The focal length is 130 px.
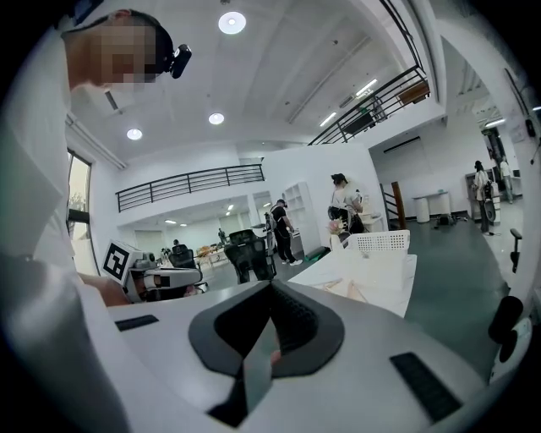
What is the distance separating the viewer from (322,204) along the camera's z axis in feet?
9.583

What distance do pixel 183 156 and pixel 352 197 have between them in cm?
577.2

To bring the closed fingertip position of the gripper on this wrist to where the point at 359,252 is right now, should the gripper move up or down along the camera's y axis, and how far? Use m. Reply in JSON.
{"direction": "down", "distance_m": 0.107}

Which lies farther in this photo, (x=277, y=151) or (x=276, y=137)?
(x=276, y=137)

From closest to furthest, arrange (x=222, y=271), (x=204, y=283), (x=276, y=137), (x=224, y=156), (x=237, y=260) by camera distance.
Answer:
(x=237, y=260) < (x=204, y=283) < (x=222, y=271) < (x=224, y=156) < (x=276, y=137)

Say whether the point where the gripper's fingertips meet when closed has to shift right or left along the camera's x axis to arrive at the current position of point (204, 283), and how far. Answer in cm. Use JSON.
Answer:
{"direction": "left", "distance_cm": 162.5}

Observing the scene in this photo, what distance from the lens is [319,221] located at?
315.7cm

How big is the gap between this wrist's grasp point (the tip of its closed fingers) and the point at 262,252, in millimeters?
1502

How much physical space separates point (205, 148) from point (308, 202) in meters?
4.679

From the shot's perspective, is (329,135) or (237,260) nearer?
(237,260)

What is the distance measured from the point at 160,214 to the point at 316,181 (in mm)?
5261

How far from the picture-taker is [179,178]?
4111 millimetres

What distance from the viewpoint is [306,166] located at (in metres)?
3.061

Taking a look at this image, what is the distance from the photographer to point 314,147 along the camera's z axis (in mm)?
2657

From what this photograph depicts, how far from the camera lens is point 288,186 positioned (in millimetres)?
3934

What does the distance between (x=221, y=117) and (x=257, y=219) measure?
161.24 inches

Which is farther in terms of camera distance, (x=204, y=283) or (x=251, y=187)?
(x=251, y=187)

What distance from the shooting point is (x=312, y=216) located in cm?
322.3

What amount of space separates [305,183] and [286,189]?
2.290 feet

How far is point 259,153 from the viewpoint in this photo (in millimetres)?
6116

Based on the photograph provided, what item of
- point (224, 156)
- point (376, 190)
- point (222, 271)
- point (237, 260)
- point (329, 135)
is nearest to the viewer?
point (237, 260)

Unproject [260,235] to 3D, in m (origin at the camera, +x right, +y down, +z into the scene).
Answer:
(-0.356, 0.560, 4.029)

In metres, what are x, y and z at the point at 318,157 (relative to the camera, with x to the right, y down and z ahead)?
(1.056, -1.377, 2.664)

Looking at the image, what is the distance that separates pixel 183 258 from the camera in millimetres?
2199

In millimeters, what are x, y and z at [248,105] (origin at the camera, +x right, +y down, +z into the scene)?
(-1011, -4784, 4335)

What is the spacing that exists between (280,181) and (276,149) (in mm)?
3069

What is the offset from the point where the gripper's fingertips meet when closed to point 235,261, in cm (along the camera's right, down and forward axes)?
(-44.9, 49.4, 141.1)
